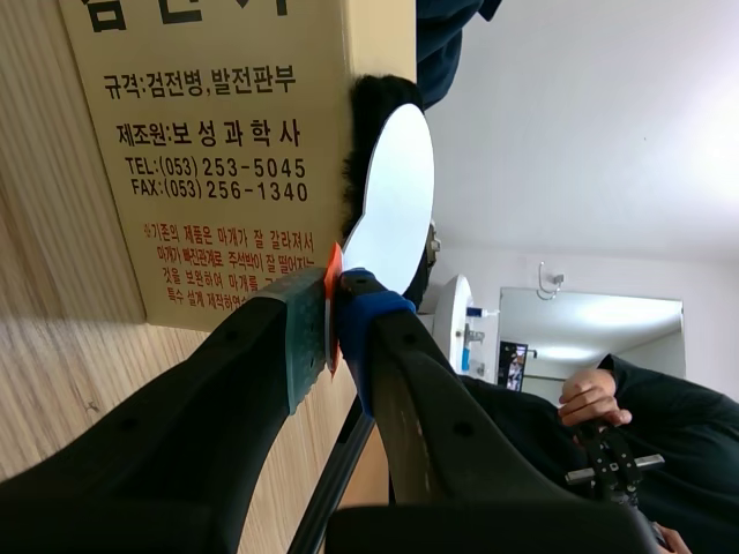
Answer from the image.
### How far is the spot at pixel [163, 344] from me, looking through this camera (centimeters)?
21 centimeters

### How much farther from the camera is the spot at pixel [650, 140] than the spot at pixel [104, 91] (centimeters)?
127 centimeters

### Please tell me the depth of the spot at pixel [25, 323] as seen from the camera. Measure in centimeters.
15 centimeters

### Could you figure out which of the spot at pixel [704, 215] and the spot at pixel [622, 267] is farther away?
The spot at pixel [622, 267]

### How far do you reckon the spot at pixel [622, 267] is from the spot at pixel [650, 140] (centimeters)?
102 centimeters

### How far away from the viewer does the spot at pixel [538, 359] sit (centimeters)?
295 centimeters

